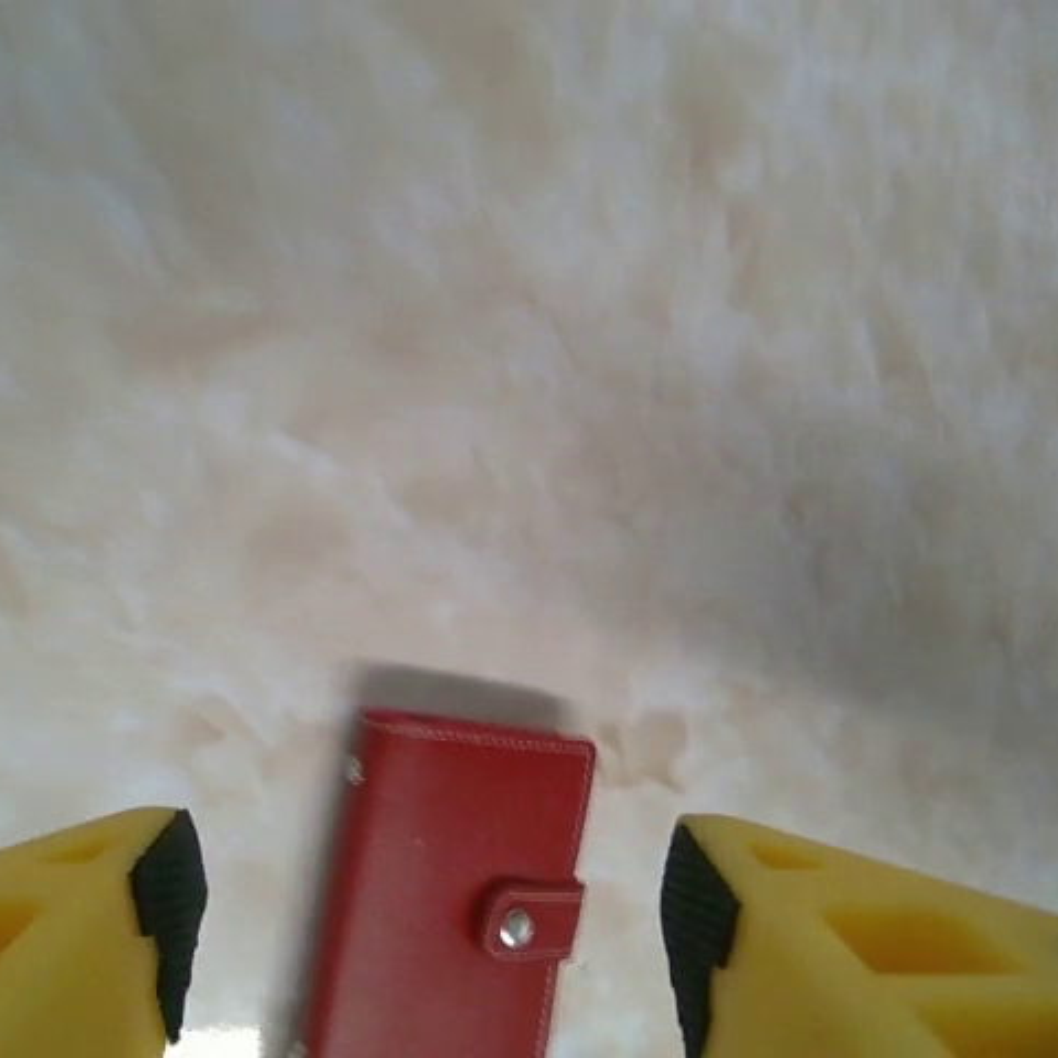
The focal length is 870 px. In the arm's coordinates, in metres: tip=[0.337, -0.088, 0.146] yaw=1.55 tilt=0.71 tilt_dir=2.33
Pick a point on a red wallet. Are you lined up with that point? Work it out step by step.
Red wallet: pixel (450, 920)
Going straight down, the gripper lands at: (142, 688)
Error right in the picture ≈ 0.076 m
Error up in the picture ≈ -0.064 m
Picture right, in the arm's axes = (cos(yaw), sin(yaw)) = (cos(1.55), sin(1.55)) = (0.021, 1.000)
Picture up, in the arm's axes = (-sin(yaw), cos(yaw)) = (-1.000, 0.021)
Move = error right × picture right + error up × picture up = 0.076 × (0.021, 1.000) + (-0.064) × (-1.000, 0.021) = (0.066, 0.075) m
New position = tip + move = (0.337, -0.088) + (0.066, 0.075) = (0.403, -0.013) m
Length of the move = √(0.066² + 0.075²) = 0.100 m
Lined up (within 0.02 m)? 0.100 ≥ 0.02, so no
